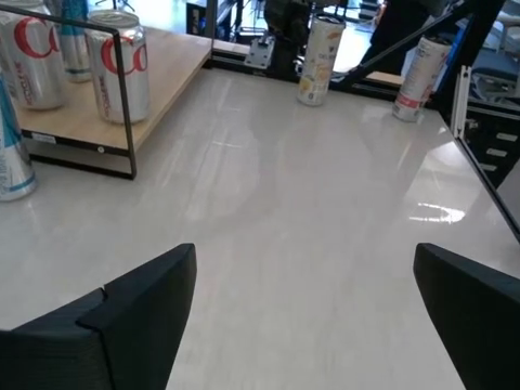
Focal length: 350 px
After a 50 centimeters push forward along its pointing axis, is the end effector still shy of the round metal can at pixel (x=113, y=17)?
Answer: No.
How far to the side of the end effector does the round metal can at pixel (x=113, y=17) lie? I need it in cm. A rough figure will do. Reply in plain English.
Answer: For the round metal can at pixel (x=113, y=17): 19 centimeters to the left.
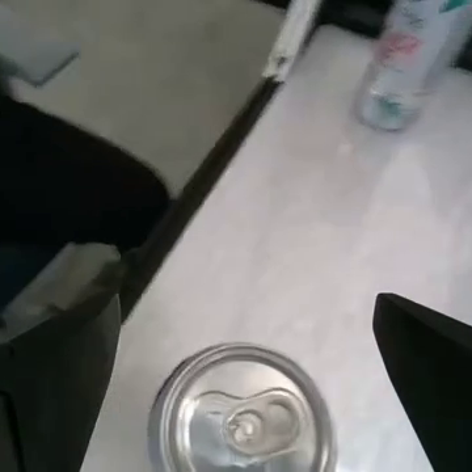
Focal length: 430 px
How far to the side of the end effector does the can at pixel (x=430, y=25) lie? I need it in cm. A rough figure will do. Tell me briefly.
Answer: For the can at pixel (x=430, y=25): 14 centimeters to the right.
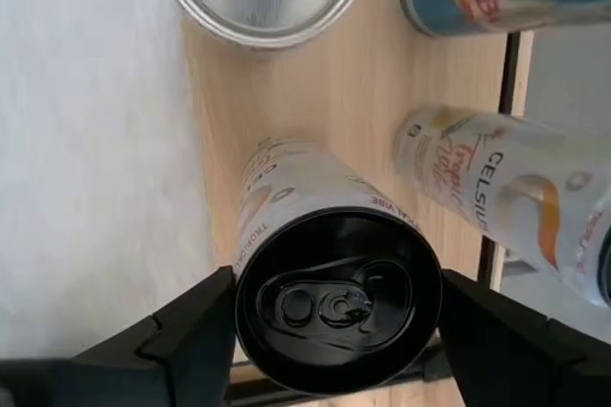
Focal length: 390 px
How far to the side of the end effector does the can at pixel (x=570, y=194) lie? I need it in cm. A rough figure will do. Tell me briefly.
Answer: For the can at pixel (x=570, y=194): 8 centimeters to the right.
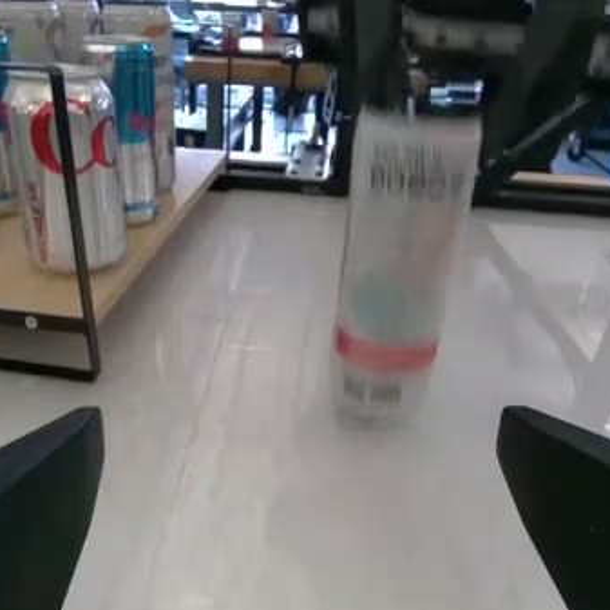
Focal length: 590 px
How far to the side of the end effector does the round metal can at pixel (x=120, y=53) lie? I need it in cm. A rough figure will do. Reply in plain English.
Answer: For the round metal can at pixel (x=120, y=53): 10 centimeters to the left.
